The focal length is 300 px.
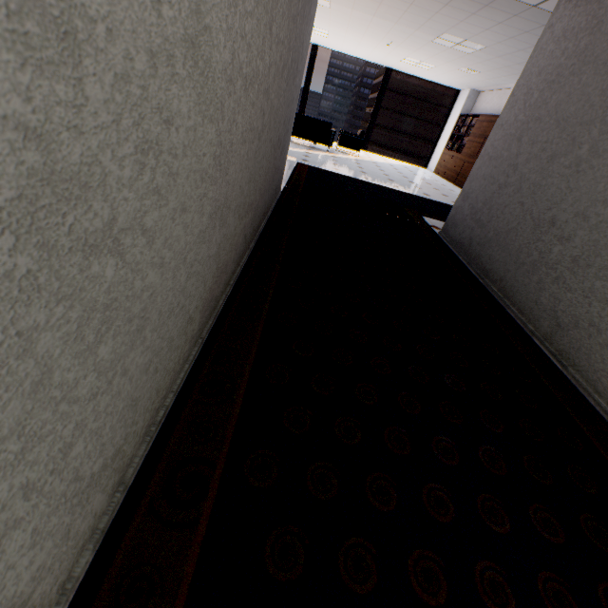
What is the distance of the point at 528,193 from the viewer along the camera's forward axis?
279 cm

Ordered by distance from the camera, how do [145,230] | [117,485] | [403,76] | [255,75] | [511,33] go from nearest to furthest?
[145,230]
[117,485]
[255,75]
[511,33]
[403,76]

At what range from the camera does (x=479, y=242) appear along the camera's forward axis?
132 inches

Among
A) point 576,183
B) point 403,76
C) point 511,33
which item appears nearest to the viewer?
point 576,183

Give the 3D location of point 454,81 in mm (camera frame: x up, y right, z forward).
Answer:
(7935, 5363, 10828)

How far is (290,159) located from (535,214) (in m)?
5.23

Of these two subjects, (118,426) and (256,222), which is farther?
(256,222)

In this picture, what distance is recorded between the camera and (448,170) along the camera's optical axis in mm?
11477

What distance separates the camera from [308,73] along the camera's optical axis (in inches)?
477

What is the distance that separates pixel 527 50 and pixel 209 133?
8.40 m

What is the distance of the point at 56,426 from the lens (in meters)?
0.51

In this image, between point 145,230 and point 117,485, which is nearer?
point 145,230

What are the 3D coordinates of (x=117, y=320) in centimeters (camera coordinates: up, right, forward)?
(-3, -38, 62)

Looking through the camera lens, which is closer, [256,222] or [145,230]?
[145,230]

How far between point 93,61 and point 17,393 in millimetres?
455

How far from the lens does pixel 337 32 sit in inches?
355

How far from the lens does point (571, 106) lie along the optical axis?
99.9 inches

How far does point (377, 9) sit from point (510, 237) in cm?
647

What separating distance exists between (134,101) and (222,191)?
69 cm

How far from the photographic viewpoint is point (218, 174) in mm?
1087

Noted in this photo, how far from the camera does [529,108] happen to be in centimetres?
305

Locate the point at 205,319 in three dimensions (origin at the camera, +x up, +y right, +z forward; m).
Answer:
(-0.07, -0.46, 1.43)

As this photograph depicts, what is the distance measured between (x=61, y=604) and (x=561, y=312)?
114 inches
